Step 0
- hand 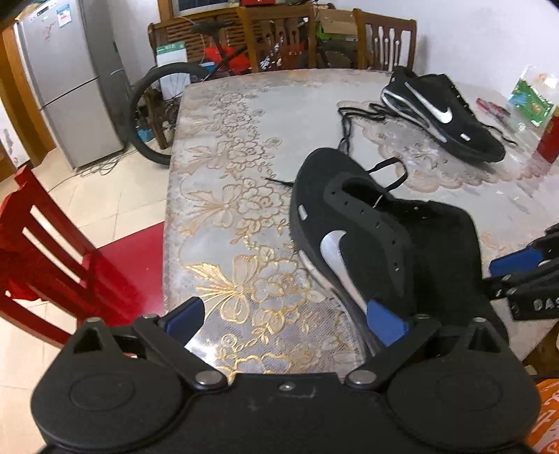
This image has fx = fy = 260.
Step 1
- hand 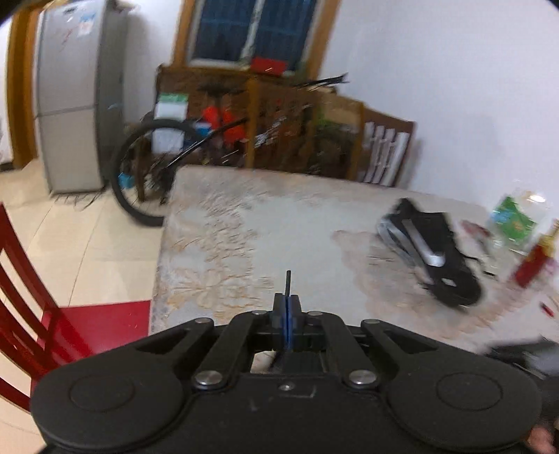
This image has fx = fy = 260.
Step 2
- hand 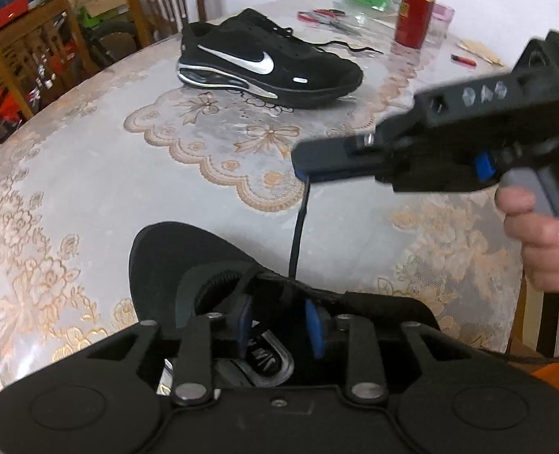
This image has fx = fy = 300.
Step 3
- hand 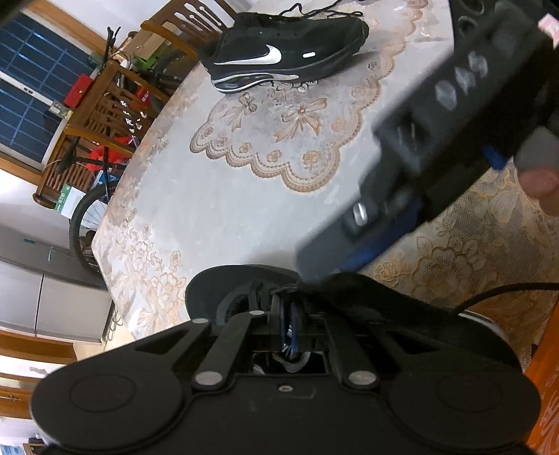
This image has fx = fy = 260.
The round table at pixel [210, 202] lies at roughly 360 mm from the camera.
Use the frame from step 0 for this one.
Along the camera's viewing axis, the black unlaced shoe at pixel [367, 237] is 182 mm out.
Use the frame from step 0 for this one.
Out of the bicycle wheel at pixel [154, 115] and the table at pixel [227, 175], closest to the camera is the table.
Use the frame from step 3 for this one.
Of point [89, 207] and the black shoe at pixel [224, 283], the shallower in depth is the black shoe at pixel [224, 283].
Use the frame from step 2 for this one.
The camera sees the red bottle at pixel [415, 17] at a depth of 539 mm.
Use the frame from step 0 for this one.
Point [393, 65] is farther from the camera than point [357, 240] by 960 mm.
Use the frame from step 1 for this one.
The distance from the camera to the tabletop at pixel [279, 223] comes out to 529 mm.
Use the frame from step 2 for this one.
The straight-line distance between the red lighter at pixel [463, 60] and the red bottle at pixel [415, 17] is 201 mm.
